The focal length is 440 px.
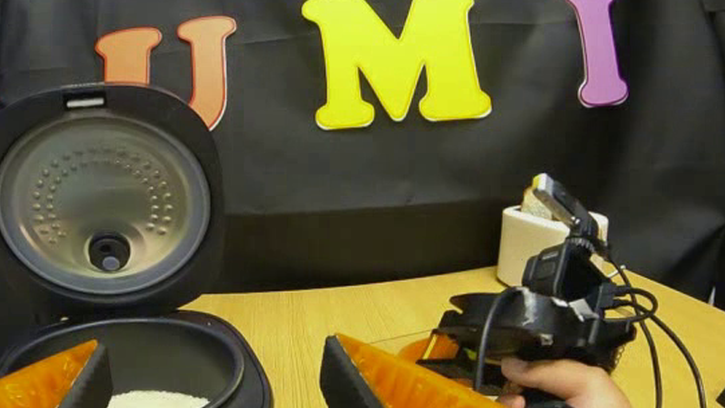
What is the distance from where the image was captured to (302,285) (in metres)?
0.84

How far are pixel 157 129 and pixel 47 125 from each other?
0.09 metres

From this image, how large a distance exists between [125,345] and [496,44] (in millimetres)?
786

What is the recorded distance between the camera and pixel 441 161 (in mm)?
788

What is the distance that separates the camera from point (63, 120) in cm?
25.2

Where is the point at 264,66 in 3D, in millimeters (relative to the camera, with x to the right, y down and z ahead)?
(-176, -296, 753)

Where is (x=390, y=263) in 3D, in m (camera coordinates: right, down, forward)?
(0.060, 0.133, 0.841)

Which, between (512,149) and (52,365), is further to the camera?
(512,149)

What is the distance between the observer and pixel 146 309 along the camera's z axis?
1.130 feet

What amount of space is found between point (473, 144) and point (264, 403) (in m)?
0.66

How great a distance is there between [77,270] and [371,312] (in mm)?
492

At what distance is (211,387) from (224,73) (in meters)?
0.66

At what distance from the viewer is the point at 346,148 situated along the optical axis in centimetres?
78.2

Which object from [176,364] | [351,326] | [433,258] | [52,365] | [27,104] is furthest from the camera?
[433,258]

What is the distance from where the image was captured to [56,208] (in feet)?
0.95

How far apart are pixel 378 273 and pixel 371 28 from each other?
528 millimetres

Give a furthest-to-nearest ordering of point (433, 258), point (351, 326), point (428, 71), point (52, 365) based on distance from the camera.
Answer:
point (433, 258)
point (428, 71)
point (351, 326)
point (52, 365)

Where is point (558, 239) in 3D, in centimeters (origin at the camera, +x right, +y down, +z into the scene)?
(30.9, 6.6, 61.0)

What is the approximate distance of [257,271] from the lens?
82.1cm

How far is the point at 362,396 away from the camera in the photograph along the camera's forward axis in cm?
10.9

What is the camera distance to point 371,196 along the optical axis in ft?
2.62

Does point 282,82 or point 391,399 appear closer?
point 391,399

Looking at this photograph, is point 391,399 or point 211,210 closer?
point 391,399
